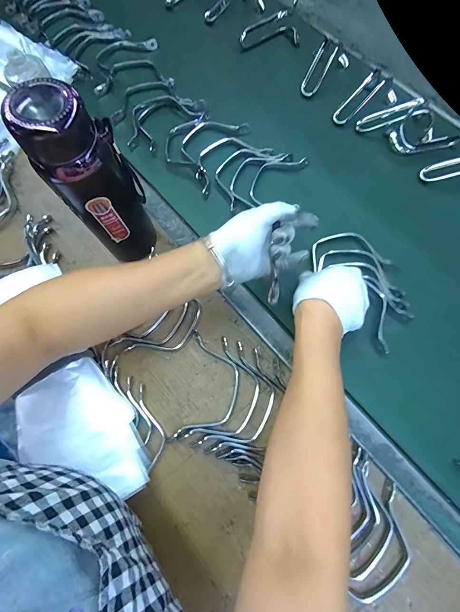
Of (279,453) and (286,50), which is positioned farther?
(286,50)

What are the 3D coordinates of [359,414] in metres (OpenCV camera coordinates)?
(0.169, 0.142, 0.403)

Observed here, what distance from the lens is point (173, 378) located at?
16.71 inches

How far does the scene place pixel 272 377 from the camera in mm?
421

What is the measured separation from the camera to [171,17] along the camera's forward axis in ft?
2.202

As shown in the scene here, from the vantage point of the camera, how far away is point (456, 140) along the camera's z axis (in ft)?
1.762

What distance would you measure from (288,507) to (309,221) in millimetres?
296

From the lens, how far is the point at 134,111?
545 millimetres

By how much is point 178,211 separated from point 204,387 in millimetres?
285

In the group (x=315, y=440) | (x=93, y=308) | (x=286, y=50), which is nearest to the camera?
(x=315, y=440)

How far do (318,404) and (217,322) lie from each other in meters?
0.200

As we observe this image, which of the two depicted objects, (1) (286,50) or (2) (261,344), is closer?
(2) (261,344)

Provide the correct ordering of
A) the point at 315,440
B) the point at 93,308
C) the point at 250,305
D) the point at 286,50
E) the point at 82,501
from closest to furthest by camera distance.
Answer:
the point at 82,501, the point at 315,440, the point at 93,308, the point at 250,305, the point at 286,50

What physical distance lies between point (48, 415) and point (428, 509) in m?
0.467

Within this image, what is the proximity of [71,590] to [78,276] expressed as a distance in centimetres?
25.3

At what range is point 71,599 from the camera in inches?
7.17

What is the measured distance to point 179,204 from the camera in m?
0.508

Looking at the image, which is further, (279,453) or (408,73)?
(408,73)

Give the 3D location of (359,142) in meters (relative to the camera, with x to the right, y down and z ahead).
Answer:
(0.231, -0.293, 0.551)

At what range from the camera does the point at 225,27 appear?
649mm

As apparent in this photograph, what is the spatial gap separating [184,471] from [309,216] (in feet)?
1.163

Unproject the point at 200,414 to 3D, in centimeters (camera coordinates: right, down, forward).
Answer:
(-3.9, 14.5, 41.0)

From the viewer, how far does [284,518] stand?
0.248 meters
